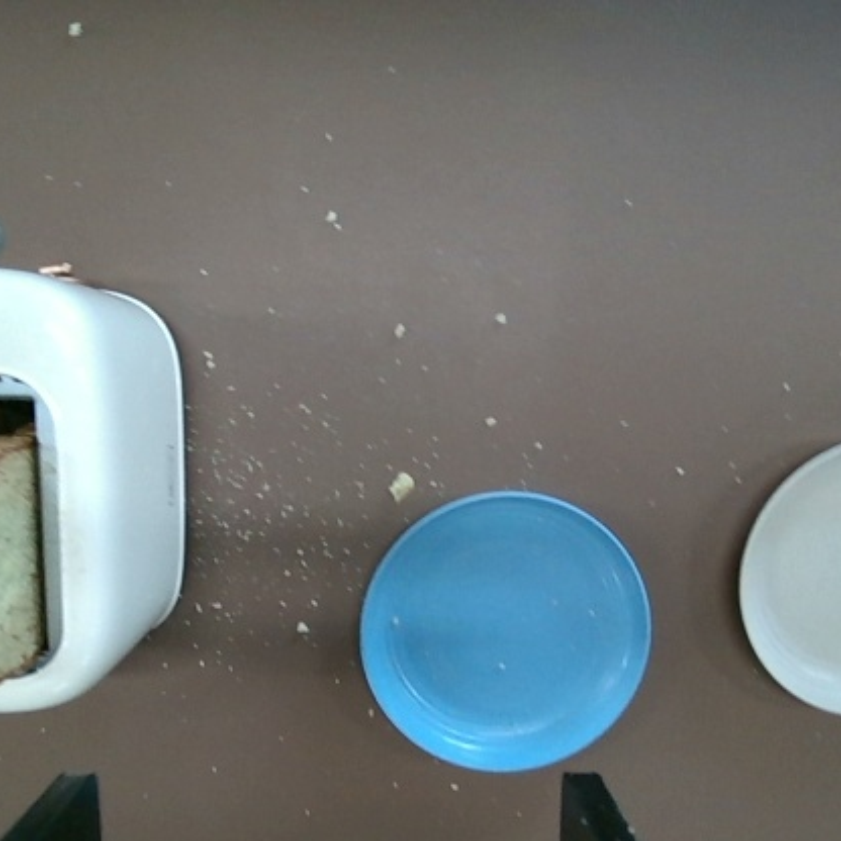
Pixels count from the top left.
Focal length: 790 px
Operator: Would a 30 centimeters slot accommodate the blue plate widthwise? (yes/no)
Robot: yes
